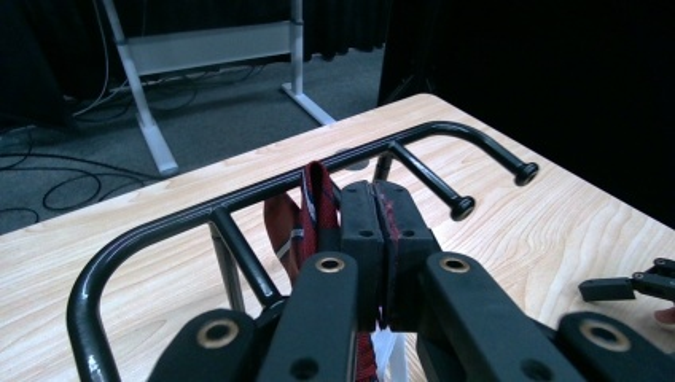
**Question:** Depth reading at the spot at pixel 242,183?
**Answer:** 1.4 feet

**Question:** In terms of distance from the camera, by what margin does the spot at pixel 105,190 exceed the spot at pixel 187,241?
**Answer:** 3.0 feet

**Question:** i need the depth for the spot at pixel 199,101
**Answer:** 5.6 feet

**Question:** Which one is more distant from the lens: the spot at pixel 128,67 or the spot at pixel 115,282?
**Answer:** the spot at pixel 128,67

